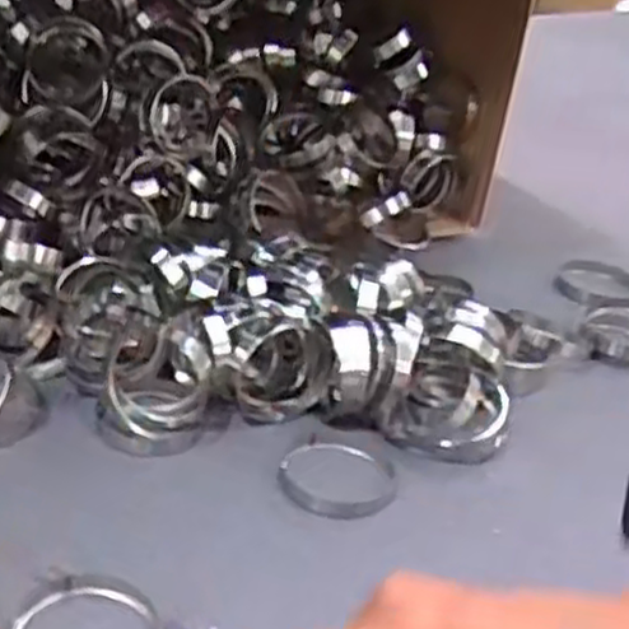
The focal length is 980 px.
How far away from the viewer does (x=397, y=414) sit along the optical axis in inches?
25.85

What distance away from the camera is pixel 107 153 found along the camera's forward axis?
85.2 cm

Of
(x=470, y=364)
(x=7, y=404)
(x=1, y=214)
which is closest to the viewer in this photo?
(x=7, y=404)

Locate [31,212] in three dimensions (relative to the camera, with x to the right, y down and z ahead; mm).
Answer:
(-229, -83, 777)

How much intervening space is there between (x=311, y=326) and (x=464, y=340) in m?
0.103

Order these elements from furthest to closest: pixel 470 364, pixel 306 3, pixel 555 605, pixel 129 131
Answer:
pixel 306 3
pixel 129 131
pixel 470 364
pixel 555 605

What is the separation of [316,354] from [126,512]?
17.6cm

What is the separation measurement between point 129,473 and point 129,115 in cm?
37.4

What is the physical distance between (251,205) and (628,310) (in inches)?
13.35

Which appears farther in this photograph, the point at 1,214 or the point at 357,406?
the point at 1,214

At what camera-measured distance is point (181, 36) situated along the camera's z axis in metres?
0.924

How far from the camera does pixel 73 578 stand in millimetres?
501

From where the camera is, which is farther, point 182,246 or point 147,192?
point 147,192

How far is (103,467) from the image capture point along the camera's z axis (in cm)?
57.9

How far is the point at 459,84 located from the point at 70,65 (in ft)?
1.443

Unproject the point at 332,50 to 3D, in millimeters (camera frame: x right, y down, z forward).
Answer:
(17, -253, 942)

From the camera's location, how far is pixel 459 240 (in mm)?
969

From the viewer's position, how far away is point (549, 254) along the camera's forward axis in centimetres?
98.2

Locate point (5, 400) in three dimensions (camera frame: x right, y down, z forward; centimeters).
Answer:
(-19.9, 5.5, 61.8)

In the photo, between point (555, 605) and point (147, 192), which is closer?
point (555, 605)

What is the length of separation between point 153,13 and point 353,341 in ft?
1.526

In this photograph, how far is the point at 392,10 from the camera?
107.8 centimetres

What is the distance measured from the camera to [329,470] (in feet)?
2.018
